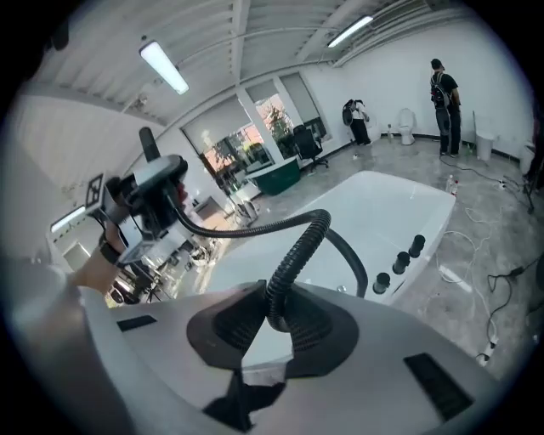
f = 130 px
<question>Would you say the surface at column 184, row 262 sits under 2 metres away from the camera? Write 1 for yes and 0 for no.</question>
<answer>0</answer>
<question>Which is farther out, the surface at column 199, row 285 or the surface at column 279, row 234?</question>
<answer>surface at column 199, row 285</answer>
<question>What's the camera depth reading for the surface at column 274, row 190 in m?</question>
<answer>2.98</answer>
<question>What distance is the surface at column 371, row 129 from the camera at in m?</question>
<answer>2.70</answer>
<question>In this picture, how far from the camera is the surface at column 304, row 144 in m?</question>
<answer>3.02</answer>
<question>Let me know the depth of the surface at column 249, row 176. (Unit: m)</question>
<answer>3.02</answer>
